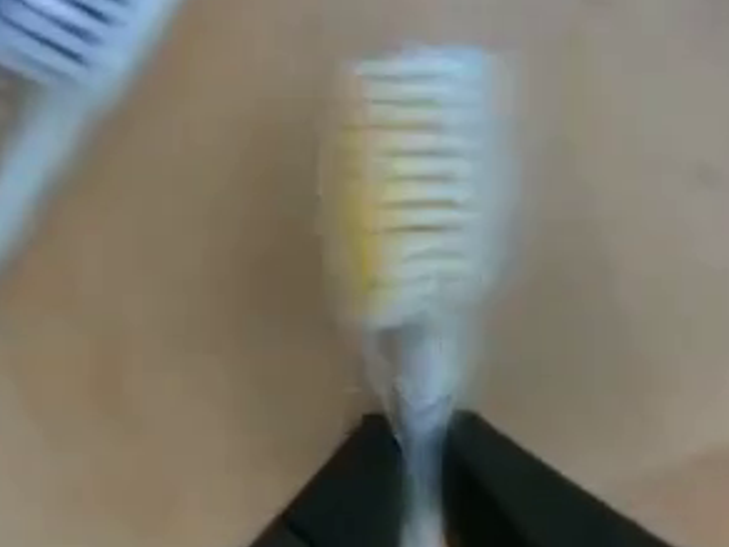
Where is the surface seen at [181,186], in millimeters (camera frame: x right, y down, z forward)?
(-23, -11, 102)

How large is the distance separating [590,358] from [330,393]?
0.03 m

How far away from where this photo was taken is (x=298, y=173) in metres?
0.10

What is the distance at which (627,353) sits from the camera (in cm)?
10.5

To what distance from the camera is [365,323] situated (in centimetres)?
10.4

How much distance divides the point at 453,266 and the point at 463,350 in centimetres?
1.1

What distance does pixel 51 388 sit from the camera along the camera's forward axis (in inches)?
4.18

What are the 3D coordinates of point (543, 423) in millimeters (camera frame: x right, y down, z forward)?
(24, 20, 107)

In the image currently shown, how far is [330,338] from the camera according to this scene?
0.345ft

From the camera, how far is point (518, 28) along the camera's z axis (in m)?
0.10

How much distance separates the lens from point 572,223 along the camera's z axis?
10.3 centimetres

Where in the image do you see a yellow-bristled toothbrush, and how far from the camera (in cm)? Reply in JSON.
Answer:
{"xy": [413, 228], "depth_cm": 10.2}

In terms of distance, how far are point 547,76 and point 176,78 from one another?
4.5cm

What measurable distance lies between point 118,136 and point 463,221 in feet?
0.14

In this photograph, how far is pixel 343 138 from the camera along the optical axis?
101 millimetres
